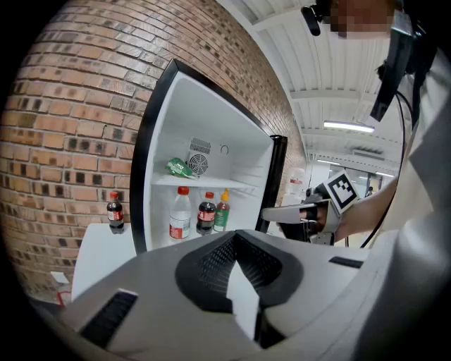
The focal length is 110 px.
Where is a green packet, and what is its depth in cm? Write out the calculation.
Position in the image: (180, 167)
Opposite edges: (168, 160), (190, 178)
Apparent size = √((190 - 168)² + (178 - 160)²) = 28 px
Real size ≈ 7.7 cm
Depth = focal length · real size / apparent size = 110 · 7.7 / 28 = 30.2 cm
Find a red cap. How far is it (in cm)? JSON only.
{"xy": [183, 190], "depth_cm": 28.0}
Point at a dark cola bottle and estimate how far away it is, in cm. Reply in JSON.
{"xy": [206, 214], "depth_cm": 34.2}
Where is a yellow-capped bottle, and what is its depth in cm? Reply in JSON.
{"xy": [221, 210], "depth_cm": 39.5}
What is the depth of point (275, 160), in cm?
39.4
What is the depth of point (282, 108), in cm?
133.4
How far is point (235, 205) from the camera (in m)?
0.479
